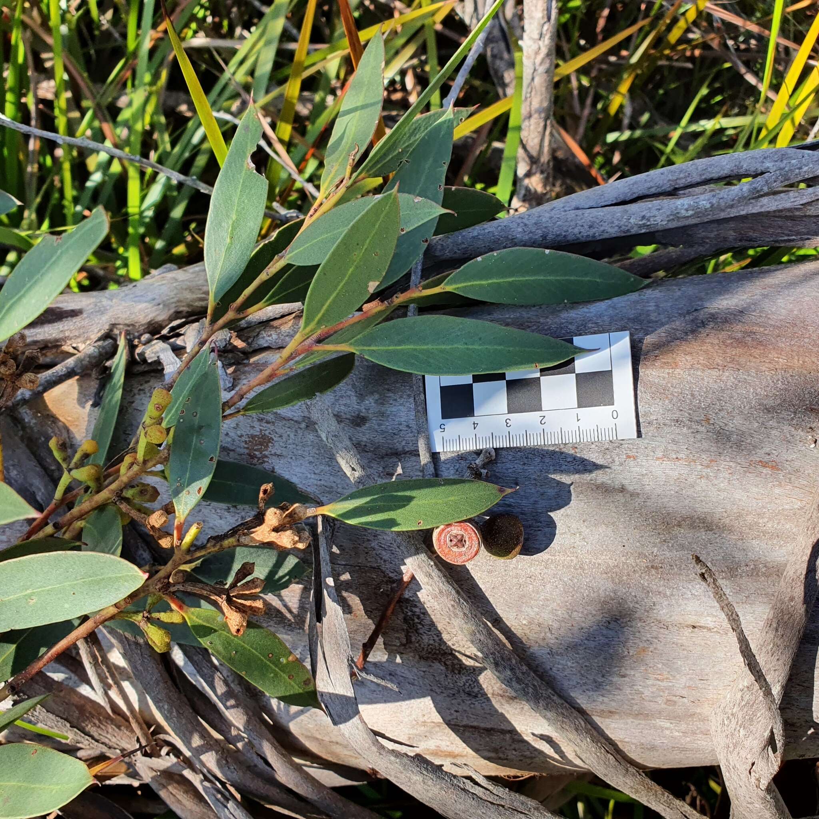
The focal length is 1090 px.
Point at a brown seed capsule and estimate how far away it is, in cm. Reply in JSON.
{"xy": [457, 542], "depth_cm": 31.8}
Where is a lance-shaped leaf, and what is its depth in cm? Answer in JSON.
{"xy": [456, 347], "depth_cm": 29.1}
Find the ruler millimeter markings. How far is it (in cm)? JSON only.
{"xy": [538, 402], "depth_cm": 32.8}
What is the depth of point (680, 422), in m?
0.32
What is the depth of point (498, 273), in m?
0.31
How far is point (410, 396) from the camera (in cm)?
33.7
